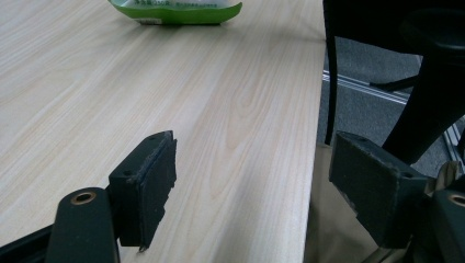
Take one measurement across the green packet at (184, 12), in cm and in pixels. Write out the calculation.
Actual span: about 13.7 cm
Edge pixels: (120, 12), (239, 12)
Span in pixels = 239 - 120 = 119 px
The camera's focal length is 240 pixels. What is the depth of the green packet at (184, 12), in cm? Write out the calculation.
Depth = focal length * actual span / span in pixels = 240 * 13.7 / 119 = 27.6 cm
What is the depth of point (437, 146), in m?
1.102
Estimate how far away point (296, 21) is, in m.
0.344
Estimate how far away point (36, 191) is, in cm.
15.8
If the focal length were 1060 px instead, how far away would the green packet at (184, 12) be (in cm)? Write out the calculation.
Depth = focal length * actual span / span in pixels = 1060 * 13.7 / 119 = 122.0 cm
